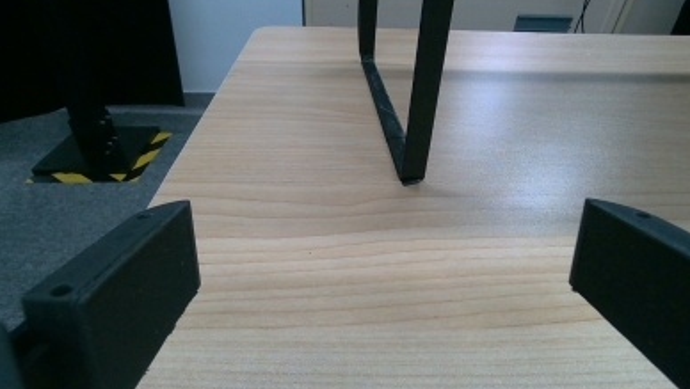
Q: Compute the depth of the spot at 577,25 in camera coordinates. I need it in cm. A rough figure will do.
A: 143
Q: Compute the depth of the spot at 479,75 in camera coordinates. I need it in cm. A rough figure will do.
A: 40
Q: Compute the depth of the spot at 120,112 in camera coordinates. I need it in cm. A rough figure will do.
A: 171
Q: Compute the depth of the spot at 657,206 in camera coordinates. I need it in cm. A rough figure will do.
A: 23
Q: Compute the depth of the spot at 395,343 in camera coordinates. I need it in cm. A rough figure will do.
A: 15
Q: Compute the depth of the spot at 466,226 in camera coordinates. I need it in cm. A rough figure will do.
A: 21
